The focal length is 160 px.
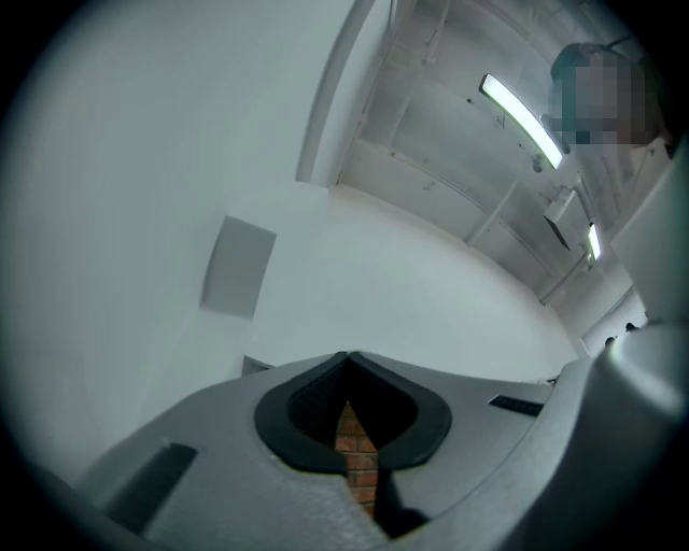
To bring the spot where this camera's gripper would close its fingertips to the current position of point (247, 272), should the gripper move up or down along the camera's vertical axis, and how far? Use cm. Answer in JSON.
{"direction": "up", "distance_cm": 5.0}

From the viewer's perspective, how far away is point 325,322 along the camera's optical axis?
0.483m

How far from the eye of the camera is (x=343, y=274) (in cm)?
65.6

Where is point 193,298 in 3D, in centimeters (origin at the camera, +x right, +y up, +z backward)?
(-36.5, -6.7, -30.8)

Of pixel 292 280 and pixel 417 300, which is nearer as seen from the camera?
pixel 292 280

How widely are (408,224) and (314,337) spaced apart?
1318 mm

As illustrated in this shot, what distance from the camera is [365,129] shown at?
1335 mm

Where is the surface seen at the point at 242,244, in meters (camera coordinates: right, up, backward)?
(-0.241, 0.063, -0.349)

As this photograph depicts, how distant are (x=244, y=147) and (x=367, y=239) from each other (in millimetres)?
743

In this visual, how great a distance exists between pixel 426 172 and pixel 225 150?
177.5 cm

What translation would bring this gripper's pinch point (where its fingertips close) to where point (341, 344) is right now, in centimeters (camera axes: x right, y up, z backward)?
(-1.4, -16.2, -33.8)

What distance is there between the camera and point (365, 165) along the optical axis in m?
1.482

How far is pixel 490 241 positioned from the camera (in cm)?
173.0

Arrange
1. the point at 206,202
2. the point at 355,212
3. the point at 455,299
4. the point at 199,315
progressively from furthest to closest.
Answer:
the point at 355,212, the point at 455,299, the point at 199,315, the point at 206,202

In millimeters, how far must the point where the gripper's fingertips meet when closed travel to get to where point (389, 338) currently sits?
462

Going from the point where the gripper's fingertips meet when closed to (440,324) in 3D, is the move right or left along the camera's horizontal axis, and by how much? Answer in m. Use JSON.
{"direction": "right", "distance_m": 0.421}

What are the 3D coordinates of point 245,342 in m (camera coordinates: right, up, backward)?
(-0.240, -0.176, -0.345)

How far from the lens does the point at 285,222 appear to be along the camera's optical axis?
474 mm

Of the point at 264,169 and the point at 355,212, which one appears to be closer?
the point at 264,169

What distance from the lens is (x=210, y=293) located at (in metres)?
0.340

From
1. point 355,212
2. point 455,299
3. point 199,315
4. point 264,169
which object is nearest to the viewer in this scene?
point 199,315

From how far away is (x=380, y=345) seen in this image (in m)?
0.484

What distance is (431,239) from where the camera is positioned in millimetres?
1336

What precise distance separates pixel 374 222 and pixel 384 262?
0.447 m

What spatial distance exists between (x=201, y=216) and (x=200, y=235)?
0.135 feet

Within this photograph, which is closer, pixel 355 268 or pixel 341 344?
pixel 341 344

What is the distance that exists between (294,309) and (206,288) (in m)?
0.252
